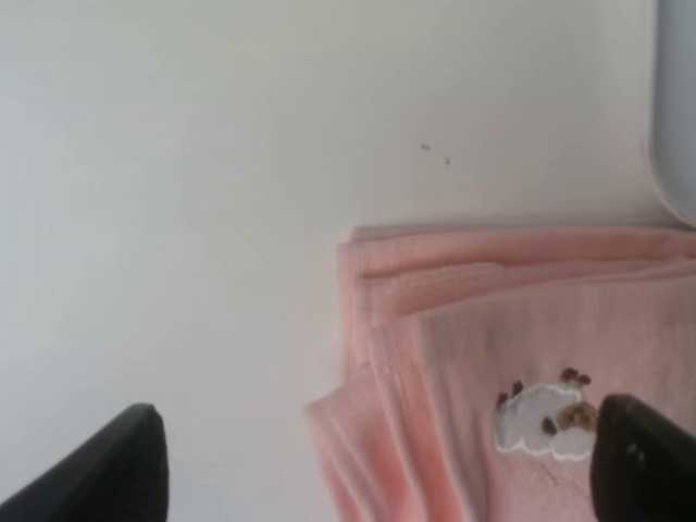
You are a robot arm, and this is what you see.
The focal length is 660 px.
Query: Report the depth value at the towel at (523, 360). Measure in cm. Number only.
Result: 22.2
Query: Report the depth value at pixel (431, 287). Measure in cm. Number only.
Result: 22.0
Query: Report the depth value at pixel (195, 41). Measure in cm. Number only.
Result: 19.7
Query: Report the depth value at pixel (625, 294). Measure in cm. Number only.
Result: 22.0
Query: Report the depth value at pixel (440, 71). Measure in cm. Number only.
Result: 20.6
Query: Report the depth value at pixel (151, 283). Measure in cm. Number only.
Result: 21.5
